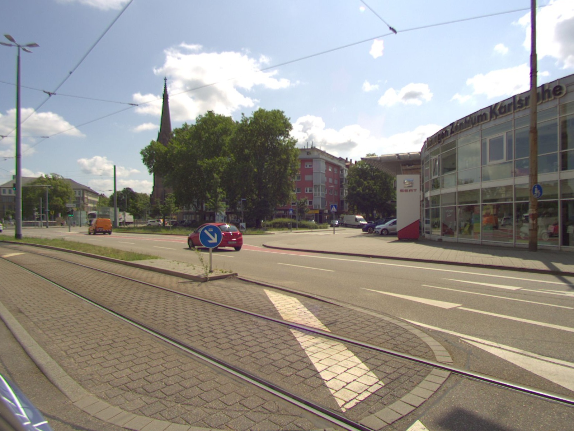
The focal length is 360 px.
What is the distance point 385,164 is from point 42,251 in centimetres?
3167

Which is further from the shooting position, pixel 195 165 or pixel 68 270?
pixel 195 165

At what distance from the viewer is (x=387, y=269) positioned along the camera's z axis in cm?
1069

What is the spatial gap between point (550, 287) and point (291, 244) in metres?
16.1

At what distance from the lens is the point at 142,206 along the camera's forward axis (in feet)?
175

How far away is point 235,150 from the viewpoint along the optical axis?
2194 inches

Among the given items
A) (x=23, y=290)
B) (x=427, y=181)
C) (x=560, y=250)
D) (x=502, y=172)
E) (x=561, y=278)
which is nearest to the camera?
(x=23, y=290)

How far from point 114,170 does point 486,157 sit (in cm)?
5533

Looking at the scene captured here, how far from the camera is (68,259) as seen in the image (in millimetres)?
13523

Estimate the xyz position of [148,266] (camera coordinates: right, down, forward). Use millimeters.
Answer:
(-4111, 1470, 10724)

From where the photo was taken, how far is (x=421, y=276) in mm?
9419

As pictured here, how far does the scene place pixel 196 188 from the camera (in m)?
61.8

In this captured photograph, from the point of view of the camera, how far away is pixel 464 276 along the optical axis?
9284 millimetres

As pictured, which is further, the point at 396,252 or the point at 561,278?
the point at 396,252

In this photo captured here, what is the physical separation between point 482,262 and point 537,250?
3985 mm

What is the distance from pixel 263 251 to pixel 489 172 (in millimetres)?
14213

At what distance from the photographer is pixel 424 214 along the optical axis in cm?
2781

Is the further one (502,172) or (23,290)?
(502,172)

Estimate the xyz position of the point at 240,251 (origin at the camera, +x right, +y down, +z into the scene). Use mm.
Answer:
(-2324, 1762, 17906)

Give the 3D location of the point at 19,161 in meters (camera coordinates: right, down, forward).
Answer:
(-19.80, -3.92, 27.00)

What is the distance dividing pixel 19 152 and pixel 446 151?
30615 mm

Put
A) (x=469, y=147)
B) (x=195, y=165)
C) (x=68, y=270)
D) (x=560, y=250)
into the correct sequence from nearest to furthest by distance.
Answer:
(x=68, y=270), (x=560, y=250), (x=469, y=147), (x=195, y=165)

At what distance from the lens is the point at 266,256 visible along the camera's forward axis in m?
15.1
